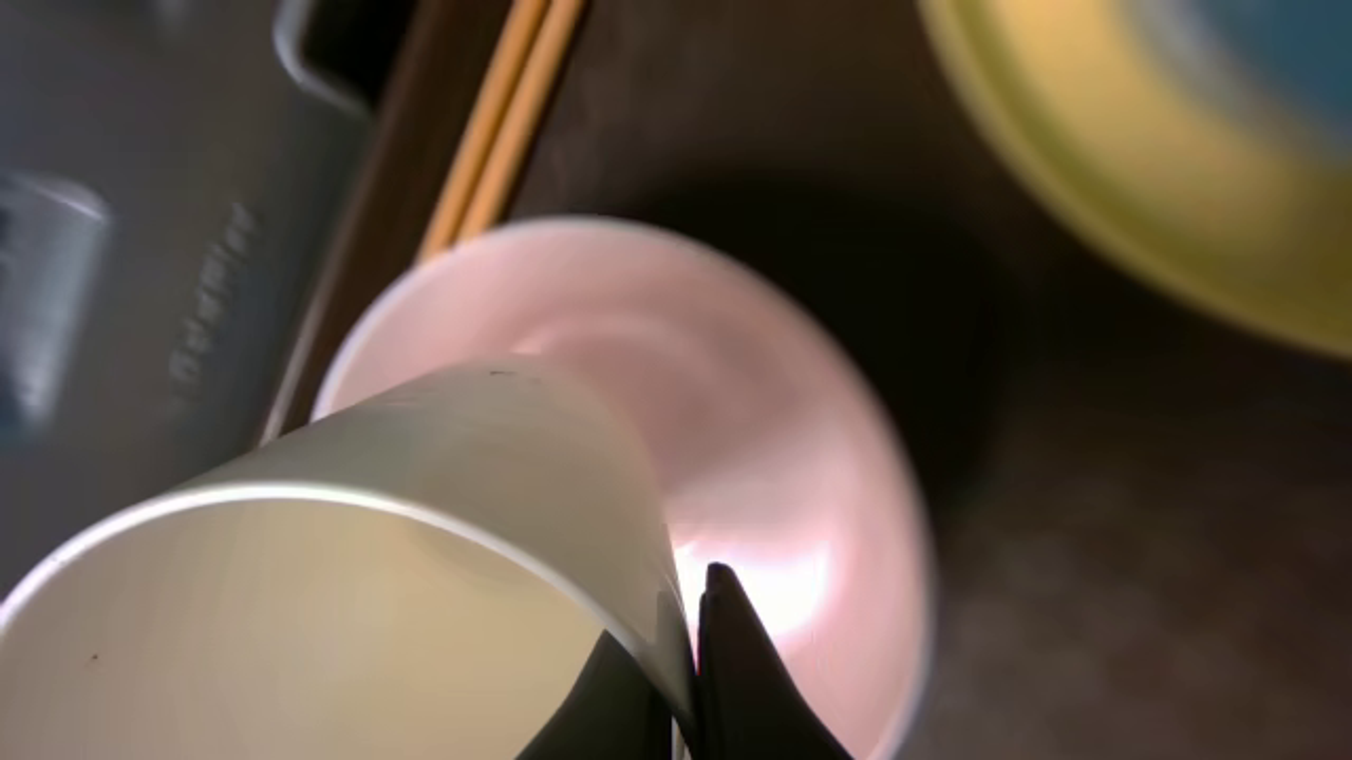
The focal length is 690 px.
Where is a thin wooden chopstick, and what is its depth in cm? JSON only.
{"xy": [472, 146], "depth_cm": 16.3}
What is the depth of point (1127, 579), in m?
0.137
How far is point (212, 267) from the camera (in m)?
0.159
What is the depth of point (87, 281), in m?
0.139
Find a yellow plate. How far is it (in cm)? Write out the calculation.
Location: (1205, 203)
Endpoints: (1090, 239), (1197, 98)
Apparent size = sqrt((1197 - 1090)^2 + (239 - 98)^2) = 177 px
Actual size ≈ 3.2 cm
Depth = focal length * actual size / apparent size = 690 * 3.2 / 177 = 12.5 cm
